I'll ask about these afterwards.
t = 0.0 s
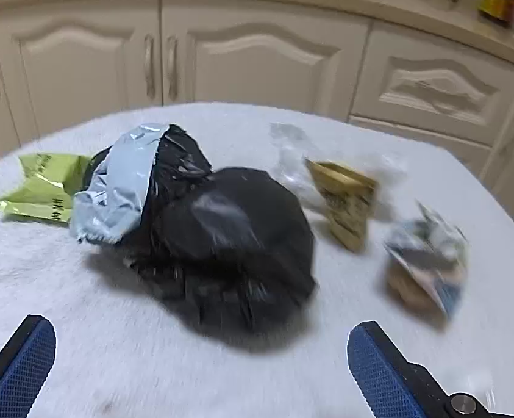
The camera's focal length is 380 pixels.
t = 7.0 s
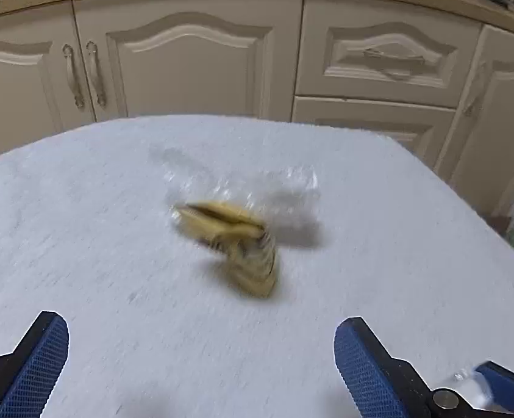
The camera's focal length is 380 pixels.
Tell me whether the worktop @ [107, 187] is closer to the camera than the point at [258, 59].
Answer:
yes
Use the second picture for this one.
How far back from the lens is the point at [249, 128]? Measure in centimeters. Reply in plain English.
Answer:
Roughly 31.6 cm.
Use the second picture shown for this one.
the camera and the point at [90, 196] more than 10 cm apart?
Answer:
yes
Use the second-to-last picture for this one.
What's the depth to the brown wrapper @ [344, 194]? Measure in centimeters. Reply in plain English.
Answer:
Estimated at 23.1 cm.
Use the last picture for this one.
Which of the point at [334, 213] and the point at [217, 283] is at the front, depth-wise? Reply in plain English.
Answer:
The point at [217, 283] is the nearer one.
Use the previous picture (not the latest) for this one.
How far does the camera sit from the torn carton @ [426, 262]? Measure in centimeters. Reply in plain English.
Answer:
The torn carton @ [426, 262] sits about 19.8 cm away.
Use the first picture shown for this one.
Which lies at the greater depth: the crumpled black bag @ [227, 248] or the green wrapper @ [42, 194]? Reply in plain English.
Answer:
Probably the green wrapper.
